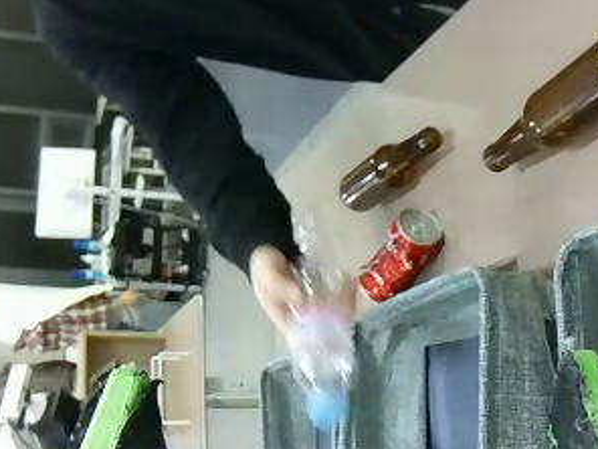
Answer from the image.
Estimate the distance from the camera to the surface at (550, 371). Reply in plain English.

The camera is 533 mm from the surface at (550, 371).

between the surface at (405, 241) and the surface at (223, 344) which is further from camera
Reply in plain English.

I think the surface at (223, 344).

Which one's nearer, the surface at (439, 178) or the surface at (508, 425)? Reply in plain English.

The surface at (508, 425), by the look of it.

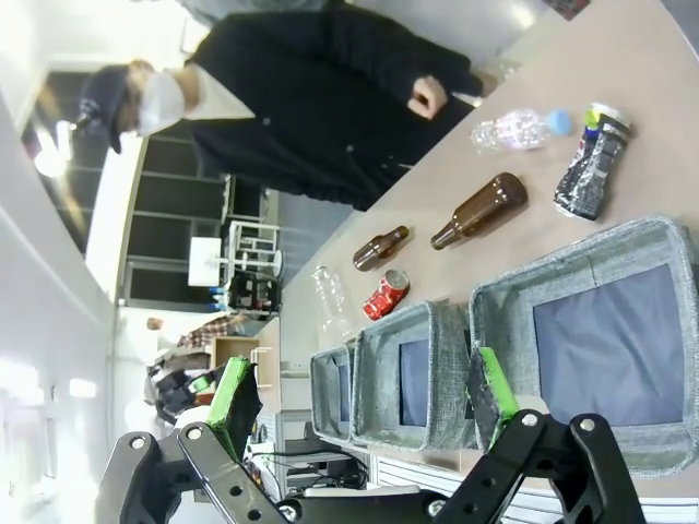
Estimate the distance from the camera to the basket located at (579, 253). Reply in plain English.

The camera is 358 mm from the basket located at (579, 253).

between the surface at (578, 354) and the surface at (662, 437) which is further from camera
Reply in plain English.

I think the surface at (578, 354).

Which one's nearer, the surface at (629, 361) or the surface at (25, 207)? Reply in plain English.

The surface at (629, 361), by the look of it.

